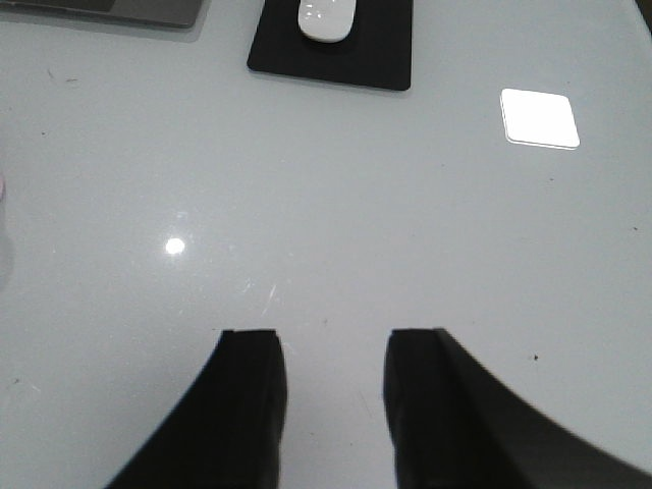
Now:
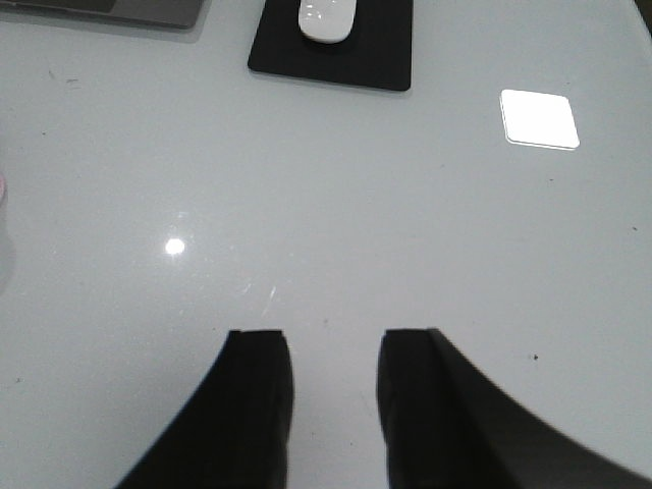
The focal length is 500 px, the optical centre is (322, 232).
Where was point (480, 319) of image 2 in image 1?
[480, 319]
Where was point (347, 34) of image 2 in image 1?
[347, 33]
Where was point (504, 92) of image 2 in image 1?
[505, 91]
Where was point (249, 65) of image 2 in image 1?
[248, 65]
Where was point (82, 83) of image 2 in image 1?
[81, 82]
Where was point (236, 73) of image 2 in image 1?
[236, 73]
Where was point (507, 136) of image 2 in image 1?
[508, 135]
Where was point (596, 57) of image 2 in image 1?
[596, 56]
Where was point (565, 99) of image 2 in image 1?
[566, 98]
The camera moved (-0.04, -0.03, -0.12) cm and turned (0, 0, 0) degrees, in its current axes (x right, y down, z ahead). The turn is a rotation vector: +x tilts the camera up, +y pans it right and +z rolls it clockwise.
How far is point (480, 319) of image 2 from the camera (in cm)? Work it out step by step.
In image 1: (480, 319)
Lens distortion: small
Corrected for the turn = (480, 319) rotated by (0, 0, 0) degrees = (480, 319)
Shift in x = 480 - 480 = 0 px, too small to triangulate
Depth ≈ 36.8 cm
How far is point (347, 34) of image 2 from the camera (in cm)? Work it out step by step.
In image 1: (347, 33)
Lens distortion: small
Corrected for the turn = (347, 33) rotated by (0, 0, 0) degrees = (347, 33)
Shift in y = 33 - 34 = -1 px, too small to triangulate
Depth ≈ 51.3 cm
